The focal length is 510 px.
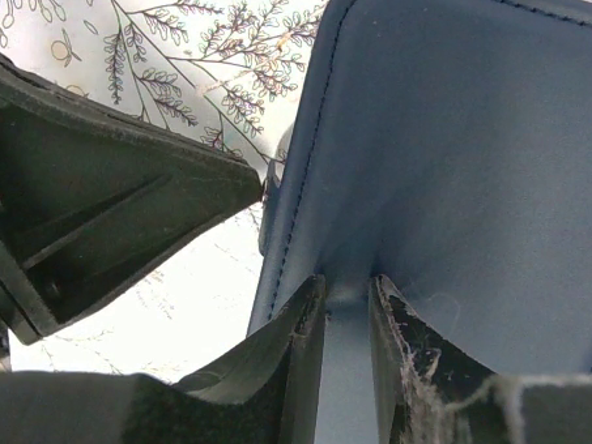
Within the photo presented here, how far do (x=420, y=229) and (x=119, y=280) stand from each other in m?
0.092

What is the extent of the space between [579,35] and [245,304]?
0.514ft

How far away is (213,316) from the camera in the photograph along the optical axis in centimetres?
22.2

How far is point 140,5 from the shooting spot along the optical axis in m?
0.188

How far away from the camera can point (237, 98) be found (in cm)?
19.1

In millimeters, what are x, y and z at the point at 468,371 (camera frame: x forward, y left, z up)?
(77, -27, -23)

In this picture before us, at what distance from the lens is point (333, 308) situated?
15.1cm

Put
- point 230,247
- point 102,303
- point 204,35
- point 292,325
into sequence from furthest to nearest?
point 230,247, point 204,35, point 102,303, point 292,325

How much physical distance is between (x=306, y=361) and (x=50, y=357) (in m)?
0.201

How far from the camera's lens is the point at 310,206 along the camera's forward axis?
0.468ft

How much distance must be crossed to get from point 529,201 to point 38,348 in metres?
0.223

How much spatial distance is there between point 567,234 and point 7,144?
147 mm

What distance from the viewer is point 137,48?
0.633 feet

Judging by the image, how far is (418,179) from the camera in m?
0.134

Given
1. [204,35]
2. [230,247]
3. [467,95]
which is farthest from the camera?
[230,247]

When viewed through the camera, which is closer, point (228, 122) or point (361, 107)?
point (361, 107)

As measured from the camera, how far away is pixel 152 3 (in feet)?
0.612

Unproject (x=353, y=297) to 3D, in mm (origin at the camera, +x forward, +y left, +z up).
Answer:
(149, -17, -22)

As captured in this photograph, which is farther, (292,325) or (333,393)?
(333,393)

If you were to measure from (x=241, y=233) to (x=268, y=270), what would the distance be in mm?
59

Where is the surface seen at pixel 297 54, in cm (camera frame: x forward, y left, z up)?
(18.1, -0.1, 5.9)

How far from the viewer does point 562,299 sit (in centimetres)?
13.6

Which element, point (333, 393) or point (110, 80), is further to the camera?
point (110, 80)
